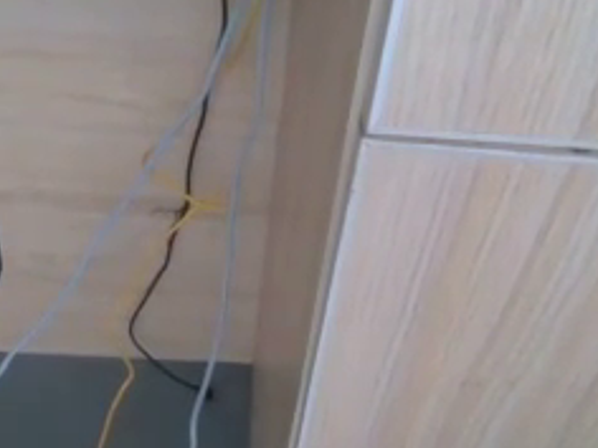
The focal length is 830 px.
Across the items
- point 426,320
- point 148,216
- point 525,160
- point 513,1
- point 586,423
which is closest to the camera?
point 513,1

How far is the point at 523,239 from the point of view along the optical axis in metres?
0.375

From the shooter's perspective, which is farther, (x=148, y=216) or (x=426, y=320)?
(x=148, y=216)

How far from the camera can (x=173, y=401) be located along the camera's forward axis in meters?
1.217

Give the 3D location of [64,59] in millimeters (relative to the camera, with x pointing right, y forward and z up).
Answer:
(-251, 932, 171)

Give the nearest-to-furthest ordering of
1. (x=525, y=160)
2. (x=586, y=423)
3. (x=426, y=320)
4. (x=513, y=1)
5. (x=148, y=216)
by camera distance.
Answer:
(x=513, y=1)
(x=525, y=160)
(x=426, y=320)
(x=586, y=423)
(x=148, y=216)

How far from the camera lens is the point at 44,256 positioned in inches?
44.56

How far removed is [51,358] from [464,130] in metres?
1.041

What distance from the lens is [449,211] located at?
0.365m

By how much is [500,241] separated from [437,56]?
0.327ft

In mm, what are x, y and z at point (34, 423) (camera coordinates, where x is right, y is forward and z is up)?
(-370, 1178, -286)

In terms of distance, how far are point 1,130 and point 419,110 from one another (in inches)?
30.43

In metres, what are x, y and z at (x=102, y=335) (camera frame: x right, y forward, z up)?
(-0.285, 1.237, -0.170)

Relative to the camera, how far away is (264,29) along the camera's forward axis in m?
0.893

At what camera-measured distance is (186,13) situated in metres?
0.892

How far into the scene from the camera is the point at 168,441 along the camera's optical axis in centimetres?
117.5

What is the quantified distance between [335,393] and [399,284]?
9.4 centimetres

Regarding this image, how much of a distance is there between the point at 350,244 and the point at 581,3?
0.135 metres

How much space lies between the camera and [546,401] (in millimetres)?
461

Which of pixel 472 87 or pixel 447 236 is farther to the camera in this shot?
pixel 447 236

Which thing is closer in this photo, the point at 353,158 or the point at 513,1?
the point at 513,1

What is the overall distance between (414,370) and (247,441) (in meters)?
0.790

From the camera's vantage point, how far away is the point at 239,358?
1.261m
